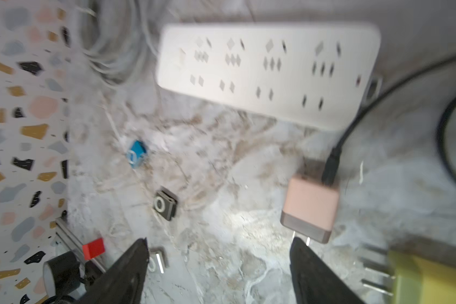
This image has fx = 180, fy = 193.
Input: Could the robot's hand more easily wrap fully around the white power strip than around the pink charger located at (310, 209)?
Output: no
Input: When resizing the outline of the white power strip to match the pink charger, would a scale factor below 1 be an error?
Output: no
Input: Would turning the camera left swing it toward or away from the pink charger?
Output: away from
